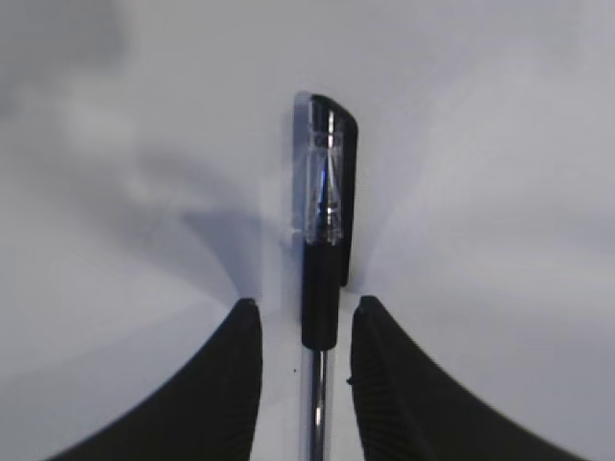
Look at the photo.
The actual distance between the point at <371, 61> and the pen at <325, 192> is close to 1.4 inches.
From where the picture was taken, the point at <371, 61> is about 4.7 inches away.
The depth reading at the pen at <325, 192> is 4.8 inches.
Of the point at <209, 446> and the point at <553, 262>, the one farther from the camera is the point at <553, 262>.
